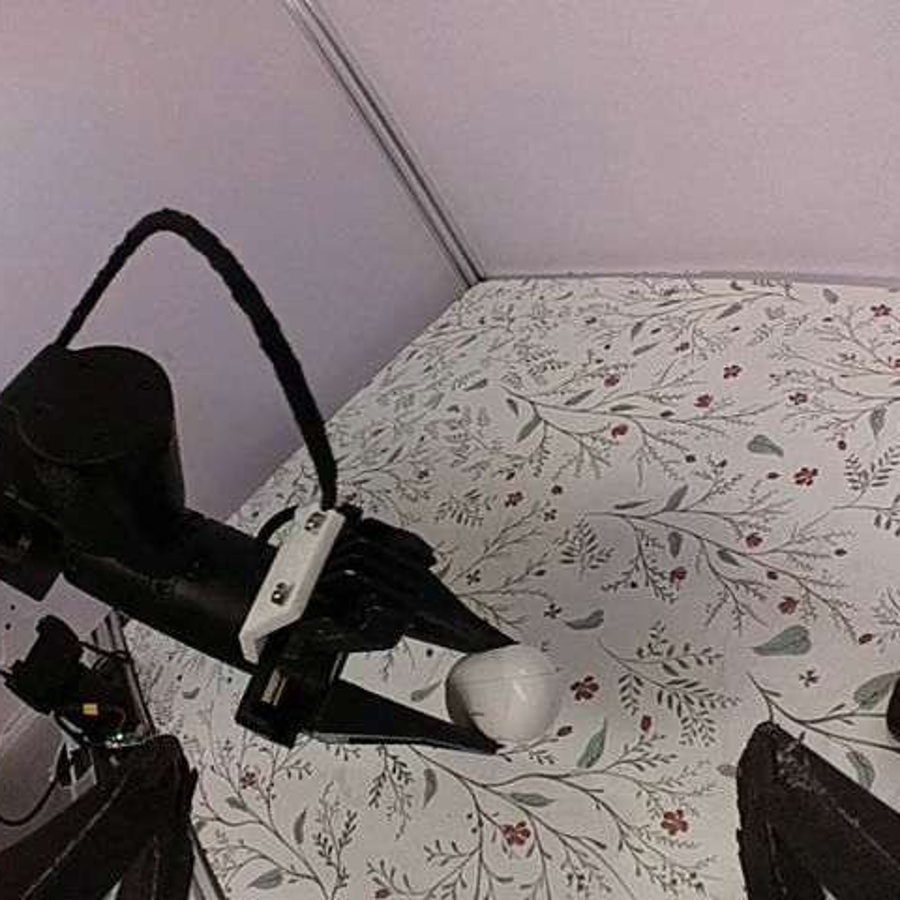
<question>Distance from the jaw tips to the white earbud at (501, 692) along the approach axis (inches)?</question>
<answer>roughly 4.4 inches</answer>
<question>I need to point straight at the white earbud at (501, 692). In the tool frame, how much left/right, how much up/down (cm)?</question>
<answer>1.7 centimeters right / 10.0 centimeters down</answer>
